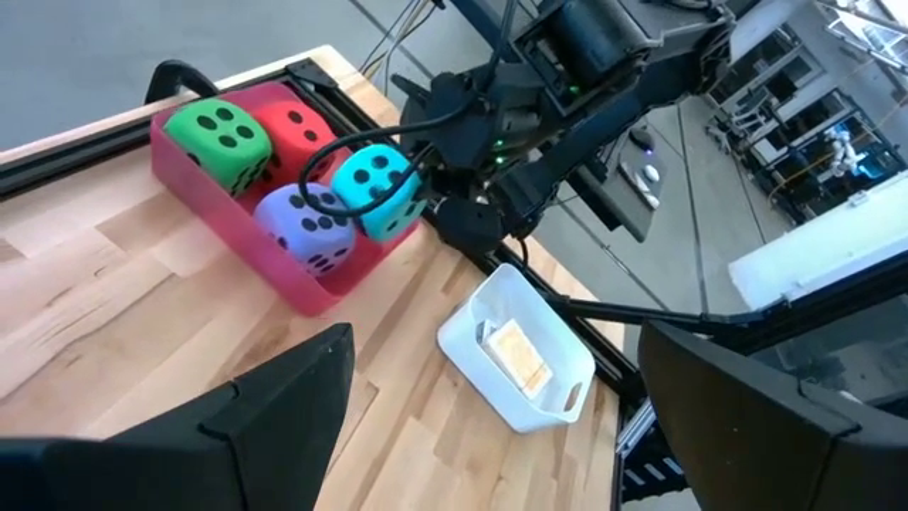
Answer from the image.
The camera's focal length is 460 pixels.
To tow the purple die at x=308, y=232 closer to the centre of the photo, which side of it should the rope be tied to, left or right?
right

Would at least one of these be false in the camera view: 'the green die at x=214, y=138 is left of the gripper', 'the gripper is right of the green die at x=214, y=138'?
no

